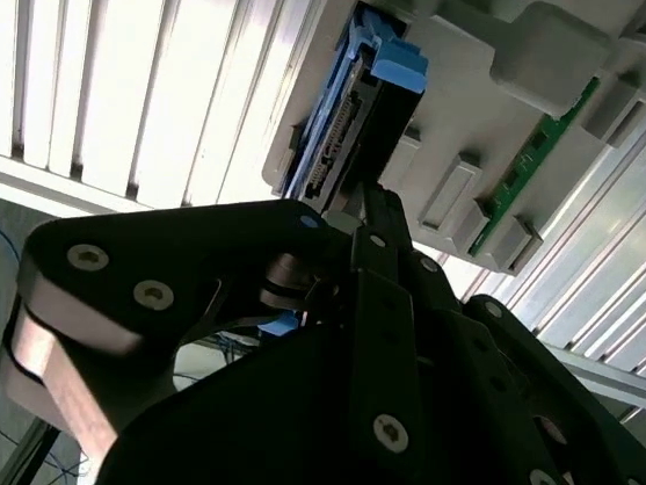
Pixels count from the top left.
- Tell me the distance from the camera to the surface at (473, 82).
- roughly 0.283 meters
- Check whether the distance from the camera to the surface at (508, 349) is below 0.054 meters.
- no
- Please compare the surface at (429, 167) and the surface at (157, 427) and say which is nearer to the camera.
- the surface at (157, 427)
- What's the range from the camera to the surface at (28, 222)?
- roughly 1.339 meters
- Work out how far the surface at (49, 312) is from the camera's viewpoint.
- roughly 0.076 meters
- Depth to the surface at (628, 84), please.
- roughly 0.270 meters
